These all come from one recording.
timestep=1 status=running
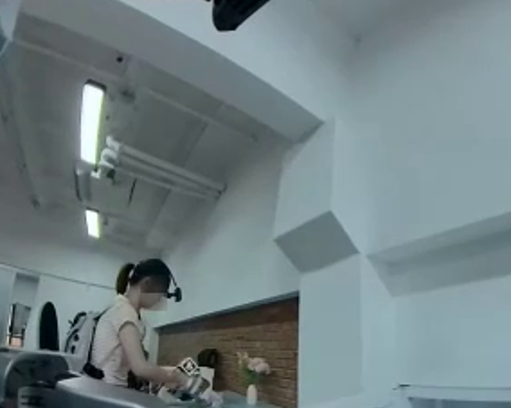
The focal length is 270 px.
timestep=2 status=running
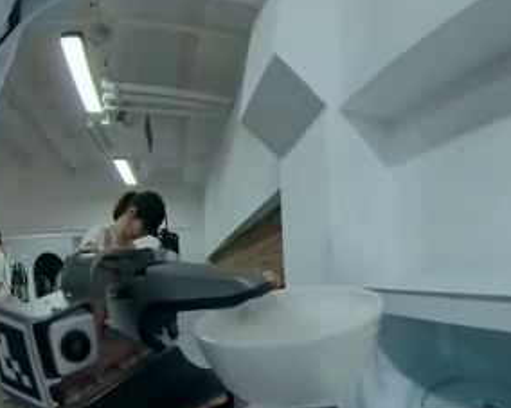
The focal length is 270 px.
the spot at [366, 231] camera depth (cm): 64.5
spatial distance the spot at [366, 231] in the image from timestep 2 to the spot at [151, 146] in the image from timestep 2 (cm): 416.4
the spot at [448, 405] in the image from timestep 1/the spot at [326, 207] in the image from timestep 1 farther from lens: spot at [326, 207] in the image from timestep 1
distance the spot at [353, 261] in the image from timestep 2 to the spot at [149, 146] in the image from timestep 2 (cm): 397.7
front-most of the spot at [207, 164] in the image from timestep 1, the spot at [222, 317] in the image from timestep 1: spot at [222, 317] in the image from timestep 1
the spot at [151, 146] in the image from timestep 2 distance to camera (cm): 430.2
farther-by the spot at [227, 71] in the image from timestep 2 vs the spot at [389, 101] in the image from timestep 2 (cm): 228.2
